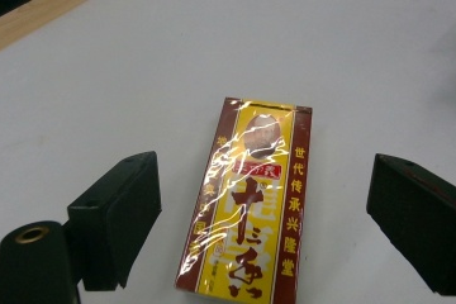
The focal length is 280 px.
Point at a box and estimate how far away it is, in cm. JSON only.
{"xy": [241, 252], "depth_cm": 13.6}
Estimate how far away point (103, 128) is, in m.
0.20
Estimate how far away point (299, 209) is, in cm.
14.6
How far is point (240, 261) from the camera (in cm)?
13.4
